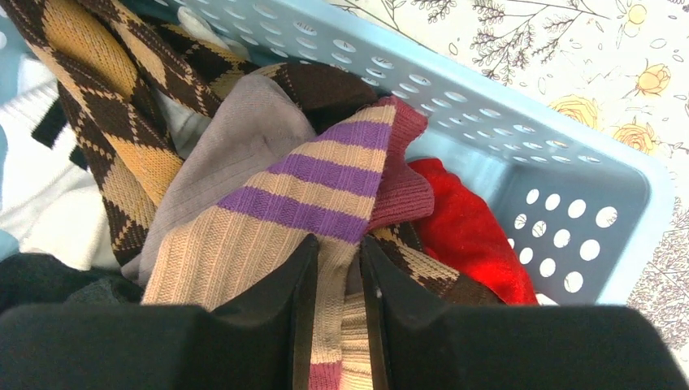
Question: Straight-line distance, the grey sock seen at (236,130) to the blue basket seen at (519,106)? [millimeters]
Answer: They're about 110 millimeters apart.

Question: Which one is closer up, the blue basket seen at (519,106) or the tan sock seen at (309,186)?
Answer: The blue basket, it seems.

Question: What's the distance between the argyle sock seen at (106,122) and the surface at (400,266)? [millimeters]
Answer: Straight line: 137 millimeters.

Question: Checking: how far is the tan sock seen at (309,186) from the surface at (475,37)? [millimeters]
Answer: It comes to 132 millimeters.

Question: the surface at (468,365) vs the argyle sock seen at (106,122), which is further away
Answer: The farther one is the argyle sock seen at (106,122).

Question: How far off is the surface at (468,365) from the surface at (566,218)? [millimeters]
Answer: About 149 millimeters.

